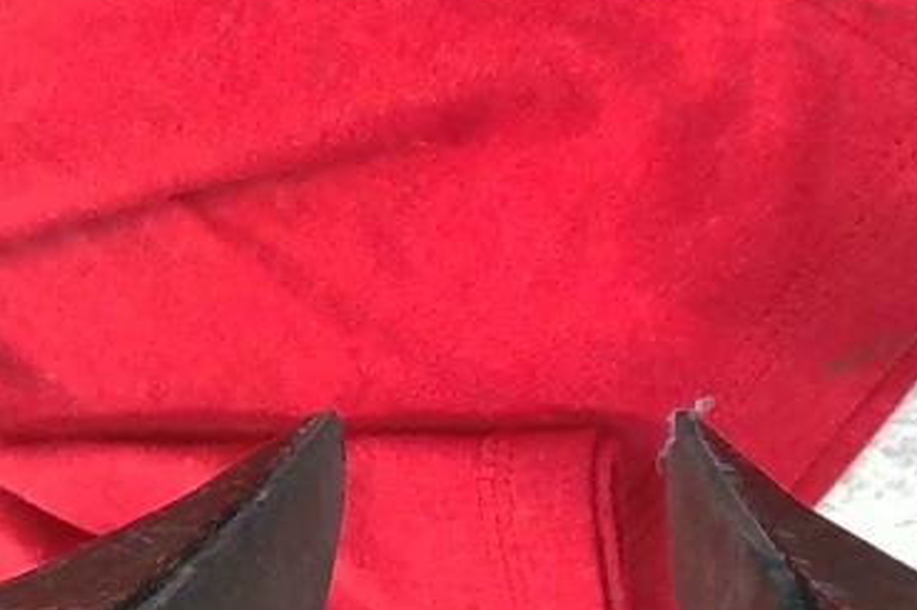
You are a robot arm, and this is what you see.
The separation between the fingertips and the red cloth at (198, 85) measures one hundred seven millimetres.
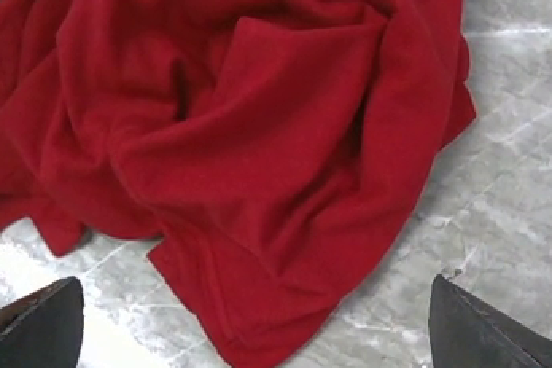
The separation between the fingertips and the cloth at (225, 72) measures one hundred ninety-three millimetres.
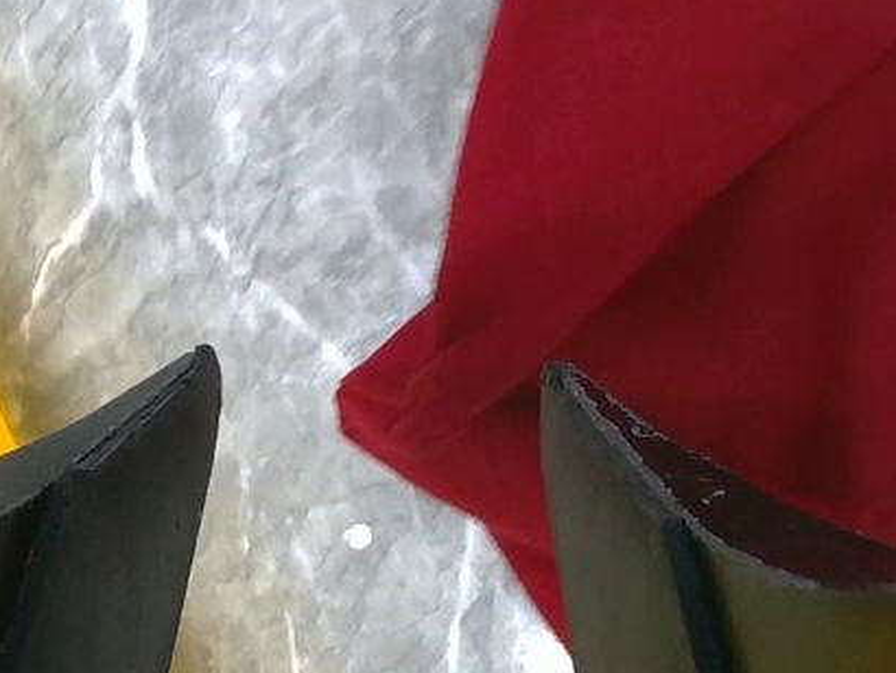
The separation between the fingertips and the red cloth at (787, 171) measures ninety-six millimetres.
